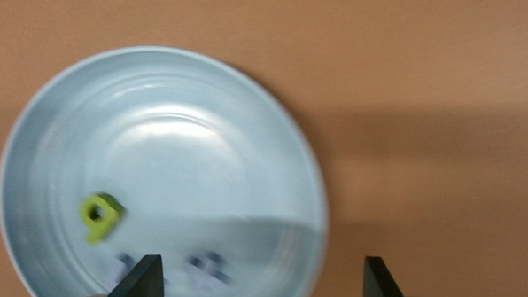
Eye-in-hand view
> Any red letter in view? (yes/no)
No
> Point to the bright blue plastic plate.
[51, 142]
